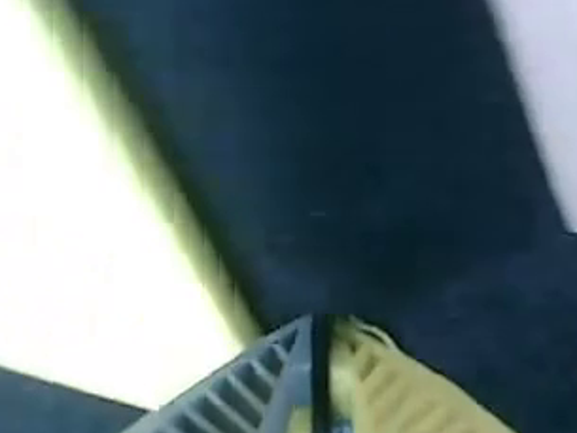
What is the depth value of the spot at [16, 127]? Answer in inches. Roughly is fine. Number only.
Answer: 4
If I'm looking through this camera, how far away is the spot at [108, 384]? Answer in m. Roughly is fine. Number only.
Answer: 0.14
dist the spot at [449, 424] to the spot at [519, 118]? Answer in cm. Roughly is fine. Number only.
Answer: 4
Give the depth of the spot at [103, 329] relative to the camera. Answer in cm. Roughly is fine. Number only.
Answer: 13
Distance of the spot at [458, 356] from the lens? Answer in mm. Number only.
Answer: 130
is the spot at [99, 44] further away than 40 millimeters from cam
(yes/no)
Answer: Yes
